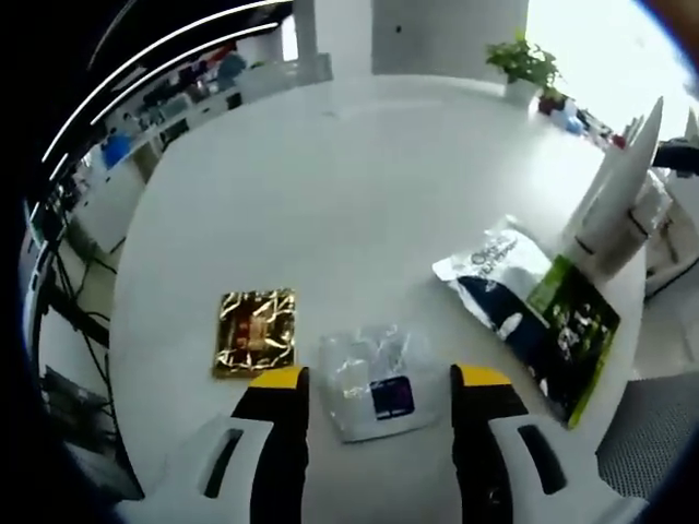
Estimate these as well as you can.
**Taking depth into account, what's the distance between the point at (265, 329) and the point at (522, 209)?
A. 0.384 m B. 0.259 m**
B. 0.259 m

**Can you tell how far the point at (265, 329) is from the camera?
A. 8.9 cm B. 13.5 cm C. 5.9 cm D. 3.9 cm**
B. 13.5 cm

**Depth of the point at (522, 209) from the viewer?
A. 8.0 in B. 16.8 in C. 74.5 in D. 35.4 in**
A. 8.0 in

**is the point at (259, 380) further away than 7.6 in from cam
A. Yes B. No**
B. No

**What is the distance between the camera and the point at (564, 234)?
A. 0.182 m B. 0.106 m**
A. 0.182 m

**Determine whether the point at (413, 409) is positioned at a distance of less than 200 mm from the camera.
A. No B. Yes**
B. Yes

